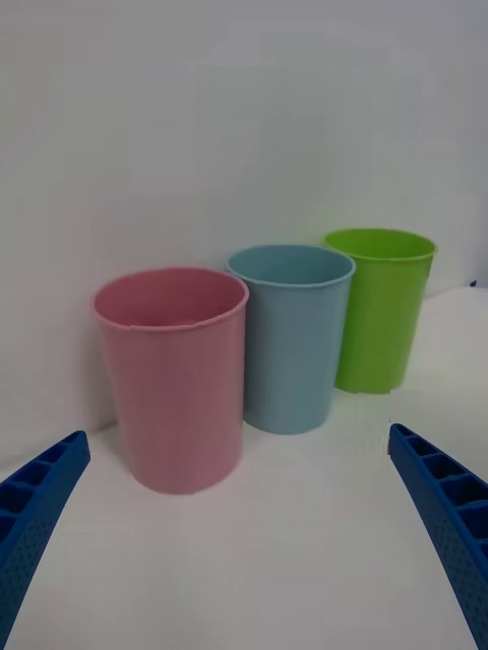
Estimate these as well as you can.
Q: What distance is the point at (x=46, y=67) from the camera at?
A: 14.5 in
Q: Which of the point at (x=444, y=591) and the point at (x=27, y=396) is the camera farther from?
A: The point at (x=27, y=396)
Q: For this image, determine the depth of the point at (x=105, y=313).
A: 17.2 in
